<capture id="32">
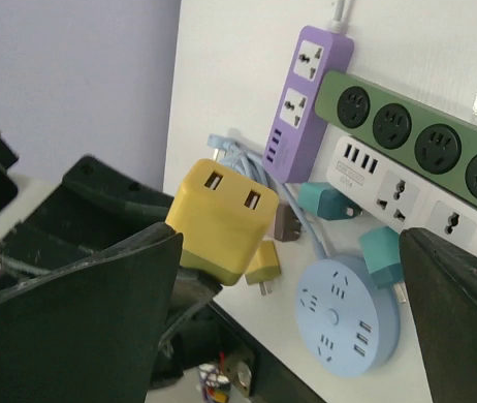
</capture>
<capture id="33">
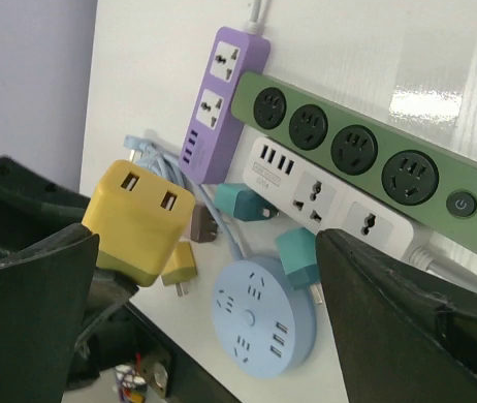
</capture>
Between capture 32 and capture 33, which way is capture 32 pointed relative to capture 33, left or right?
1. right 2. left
2
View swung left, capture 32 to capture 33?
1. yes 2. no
2
